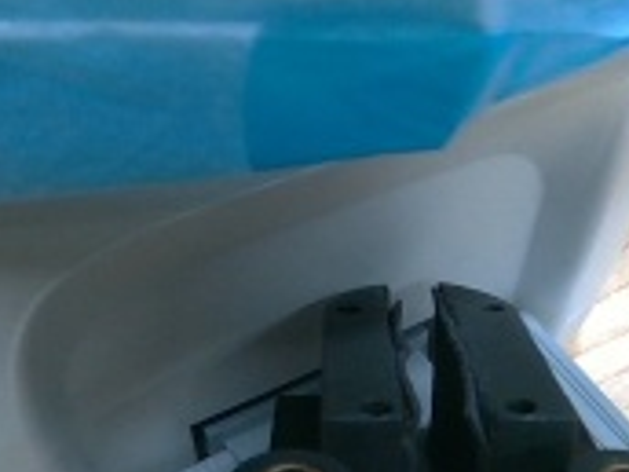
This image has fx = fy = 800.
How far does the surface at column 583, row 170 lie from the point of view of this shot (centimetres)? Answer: approx. 10.8 cm
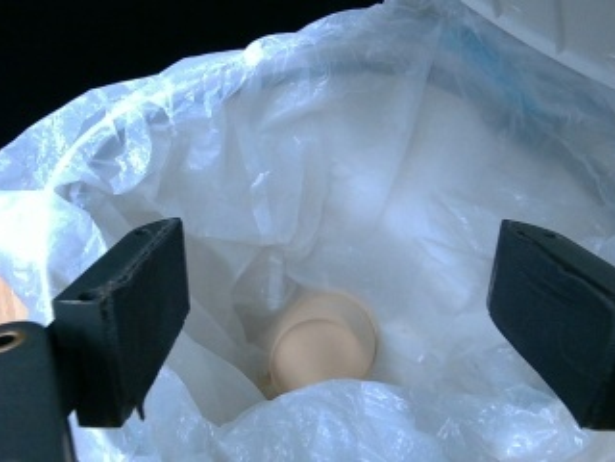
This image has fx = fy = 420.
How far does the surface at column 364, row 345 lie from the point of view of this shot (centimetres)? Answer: approx. 30.2 cm
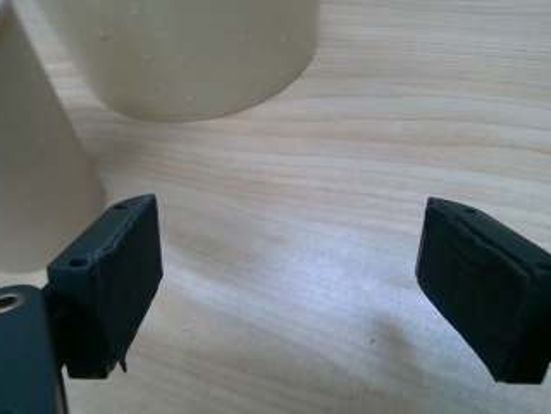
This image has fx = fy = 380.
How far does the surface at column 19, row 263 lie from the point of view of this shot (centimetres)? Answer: approx. 12.9 cm
